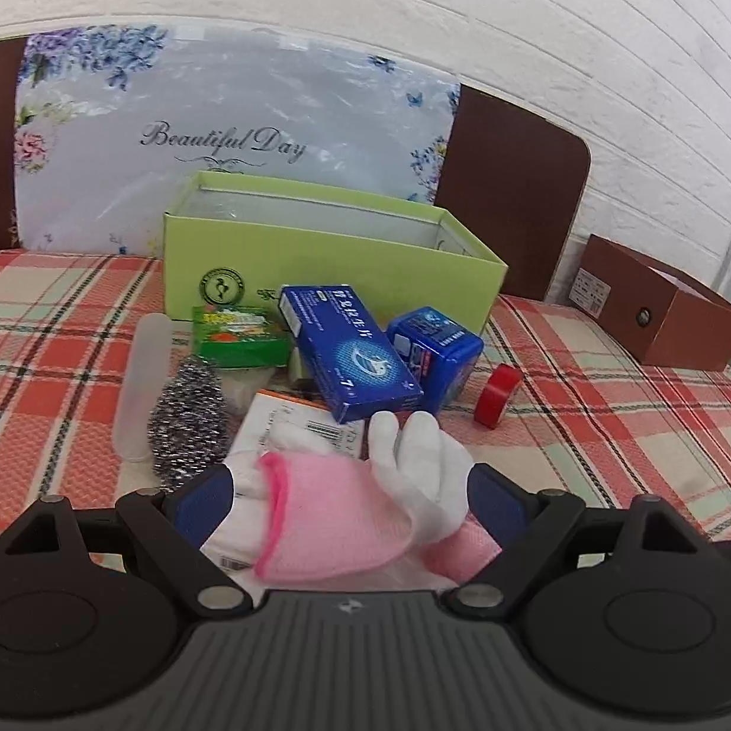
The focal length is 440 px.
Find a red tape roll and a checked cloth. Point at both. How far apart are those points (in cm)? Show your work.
Red tape roll: pixel (504, 379), depth ~ 29.3 cm
Checked cloth: pixel (5, 350), depth ~ 24.9 cm
Difference in the image plane ~ 35.9 cm
Depth difference = 29.3 - 24.9 = 4.4 cm
Straight-line distance = sqrt(difference in the image plane**2 + depth difference**2) = sqrt(35.9**2 + 4.4**2) = 36.2 cm
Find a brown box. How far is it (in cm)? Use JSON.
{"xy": [656, 310], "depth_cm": 43.7}
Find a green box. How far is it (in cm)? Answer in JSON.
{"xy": [241, 238], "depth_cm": 29.8}
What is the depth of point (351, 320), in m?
0.289
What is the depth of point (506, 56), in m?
0.403
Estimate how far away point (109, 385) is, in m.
0.253
